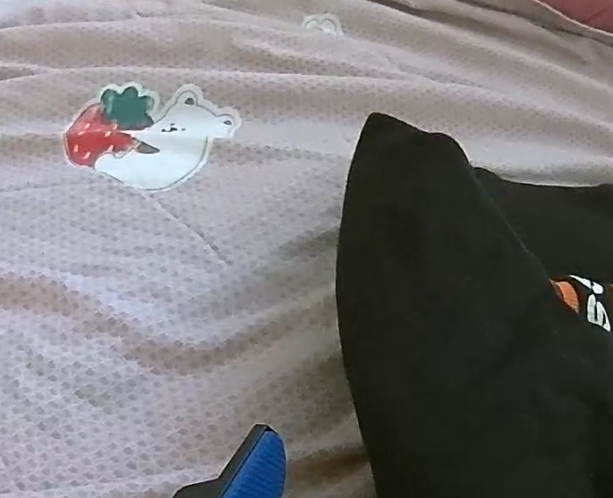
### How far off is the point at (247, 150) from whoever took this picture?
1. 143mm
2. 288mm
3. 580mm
2. 288mm

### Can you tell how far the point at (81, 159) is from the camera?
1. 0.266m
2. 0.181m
1. 0.266m

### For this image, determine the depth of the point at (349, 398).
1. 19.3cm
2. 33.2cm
1. 19.3cm

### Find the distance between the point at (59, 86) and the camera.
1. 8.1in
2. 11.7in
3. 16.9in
2. 11.7in

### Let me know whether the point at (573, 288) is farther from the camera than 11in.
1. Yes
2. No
2. No

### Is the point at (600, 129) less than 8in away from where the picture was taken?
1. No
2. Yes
1. No

